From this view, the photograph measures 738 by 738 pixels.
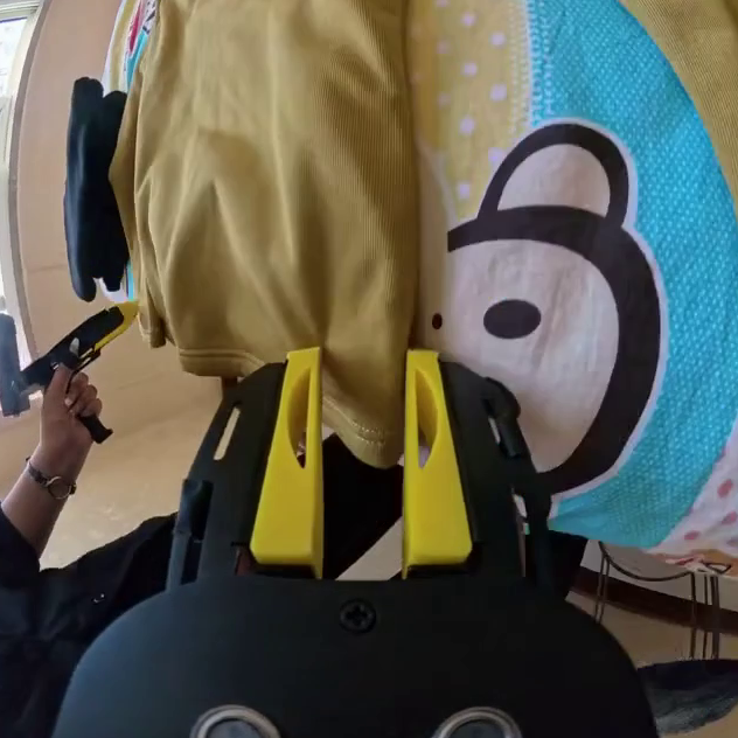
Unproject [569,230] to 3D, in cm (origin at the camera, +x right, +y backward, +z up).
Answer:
(6.5, -8.8, 4.4)

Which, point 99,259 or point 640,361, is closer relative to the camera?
point 640,361

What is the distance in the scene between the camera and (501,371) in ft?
0.372

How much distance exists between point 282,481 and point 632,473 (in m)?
0.118

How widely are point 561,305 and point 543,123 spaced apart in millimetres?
63

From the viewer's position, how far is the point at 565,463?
0.109 meters

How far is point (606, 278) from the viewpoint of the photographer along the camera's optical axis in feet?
0.280

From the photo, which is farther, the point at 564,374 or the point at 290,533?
the point at 564,374

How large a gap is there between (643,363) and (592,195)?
2.19 inches

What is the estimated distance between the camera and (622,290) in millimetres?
83

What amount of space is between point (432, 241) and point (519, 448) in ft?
0.266

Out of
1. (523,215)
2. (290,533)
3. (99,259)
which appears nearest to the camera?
(290,533)

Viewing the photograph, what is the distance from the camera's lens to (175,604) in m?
0.042

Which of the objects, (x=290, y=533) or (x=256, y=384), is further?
(x=256, y=384)

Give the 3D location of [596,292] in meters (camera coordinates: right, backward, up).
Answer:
(0.072, -0.088, 0.024)

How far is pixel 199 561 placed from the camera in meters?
0.057

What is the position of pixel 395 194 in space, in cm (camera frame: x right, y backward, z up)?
(1.0, -11.4, 6.6)

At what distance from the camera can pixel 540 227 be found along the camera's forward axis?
0.093 m

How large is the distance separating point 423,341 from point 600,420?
0.245 feet

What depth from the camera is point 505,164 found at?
0.094 metres

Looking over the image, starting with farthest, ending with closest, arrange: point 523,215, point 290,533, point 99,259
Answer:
point 99,259 → point 523,215 → point 290,533

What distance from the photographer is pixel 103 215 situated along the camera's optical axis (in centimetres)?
32.5
